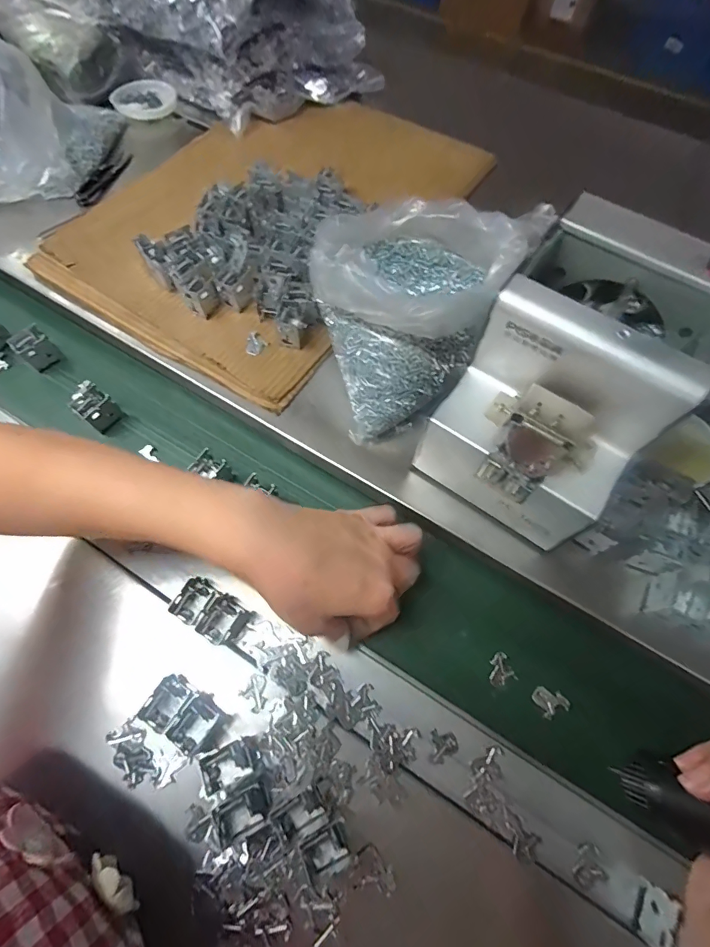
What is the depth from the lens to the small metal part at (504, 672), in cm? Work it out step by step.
Edge pixels: (492, 656), (505, 685)
True size across the line of sight ≈ 2.4 cm
Apparent size = √((505 - 492)² + (685 - 656)²) = 32 px
Focal length ≈ 430 px
Depth = focal length × true size / apparent size = 430 × 2.4 / 32 = 32.2 cm
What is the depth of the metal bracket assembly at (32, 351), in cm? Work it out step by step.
Edge pixels: (18, 332), (52, 366)
True size across the line of sight ≈ 4.8 cm
Apparent size = √((52 - 18)² + (366 - 332)²) = 48 px
Depth = focal length × true size / apparent size = 430 × 4.8 / 48 = 43.0 cm
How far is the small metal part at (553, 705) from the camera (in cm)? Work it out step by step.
Edge pixels: (538, 685), (558, 713)
True size across the line of sight ≈ 2.5 cm
Apparent size = √((558 - 538)² + (713 - 685)²) = 34 px
Depth = focal length × true size / apparent size = 430 × 2.5 / 34 = 31.6 cm
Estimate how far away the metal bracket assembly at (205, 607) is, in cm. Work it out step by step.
Edge pixels: (181, 590), (242, 632)
True size across the line of sight ≈ 5.6 cm
Apparent size = √((242 - 181)² + (632 - 590)²) = 74 px
Depth = focal length × true size / apparent size = 430 × 5.6 / 74 = 32.5 cm
